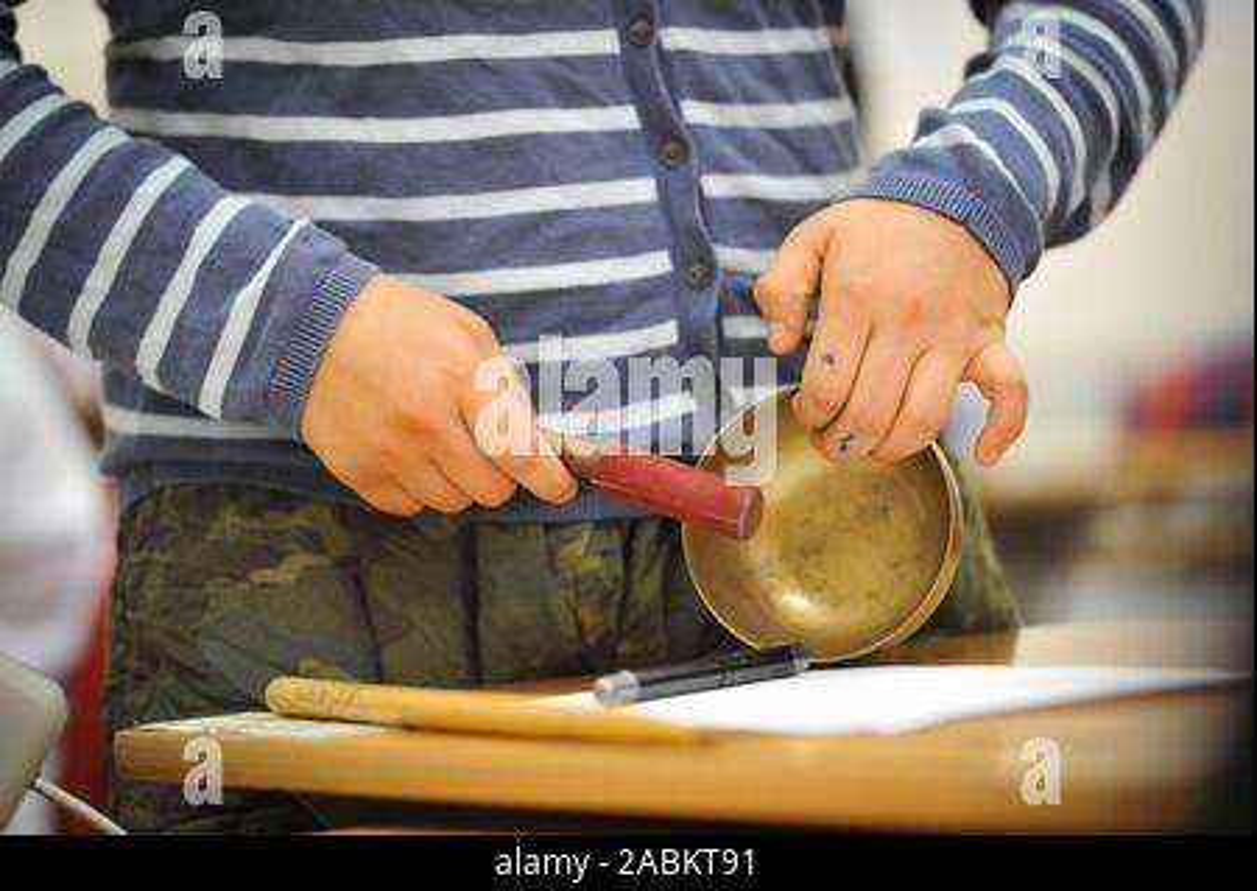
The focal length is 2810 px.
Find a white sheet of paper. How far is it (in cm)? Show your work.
Pixel: (909, 694)
Opposite edges: (557, 699), (1250, 677)
Apparent size = √((1250 − 557)² + (699 − 677)²) = 693 px
Actual size ≈ 26.0 cm
Distance = focal length × actual size / apparent size = 2810 × 26.0 / 693 = 105.4 cm
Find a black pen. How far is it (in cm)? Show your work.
Pixel: (702, 674)
Opposite edges: (593, 691), (805, 657)
Apparent size = √((805 − 593)² + (691 − 657)²) = 215 px
Actual size ≈ 8.6 cm
Distance = focal length × actual size / apparent size = 2810 × 8.6 / 215 = 112.4 cm
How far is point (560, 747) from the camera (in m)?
0.99
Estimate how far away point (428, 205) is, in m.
1.25
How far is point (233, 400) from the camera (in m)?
1.16
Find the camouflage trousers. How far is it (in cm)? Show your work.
Pixel: (395, 613)
Opposite edges: (118, 638), (990, 562)
Apparent size = √((990 − 118)² + (638 − 562)²) = 875 px
Actual size ≈ 38.9 cm
Distance = focal length × actual size / apparent size = 2810 × 38.9 / 875 = 124.9 cm
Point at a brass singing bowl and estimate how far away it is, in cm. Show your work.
Pixel: (828, 543)
Opposite edges: (682, 529), (959, 557)
Apparent size = √((959 − 682)² + (557 − 529)²) = 278 px
Actual size ≈ 12.0 cm
Distance = focal length × actual size / apparent size = 2810 × 12.0 / 278 = 121.3 cm
